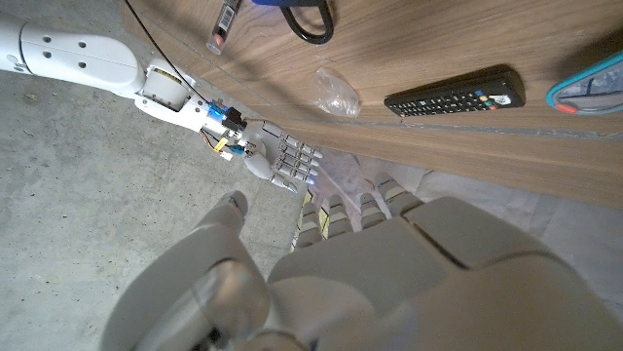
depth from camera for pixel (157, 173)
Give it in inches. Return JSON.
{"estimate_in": 29}

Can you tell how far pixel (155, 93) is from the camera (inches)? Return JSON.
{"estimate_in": 14}

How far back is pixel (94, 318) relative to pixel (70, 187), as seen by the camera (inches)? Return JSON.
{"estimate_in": 4}

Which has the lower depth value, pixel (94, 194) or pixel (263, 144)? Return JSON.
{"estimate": "pixel (263, 144)"}

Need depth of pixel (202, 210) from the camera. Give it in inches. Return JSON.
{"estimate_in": 34}

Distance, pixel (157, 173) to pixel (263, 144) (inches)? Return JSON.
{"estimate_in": 20}

